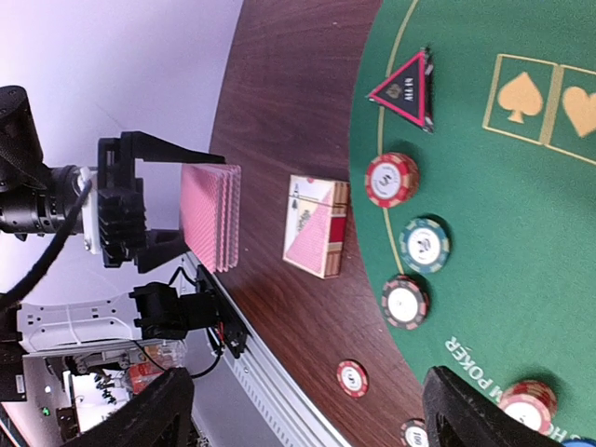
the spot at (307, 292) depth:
34.1 cm.
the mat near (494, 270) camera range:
18.1 cm.
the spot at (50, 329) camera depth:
32.8 cm.
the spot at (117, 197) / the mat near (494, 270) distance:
22.9 cm.
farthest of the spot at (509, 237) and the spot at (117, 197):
The spot at (509, 237).
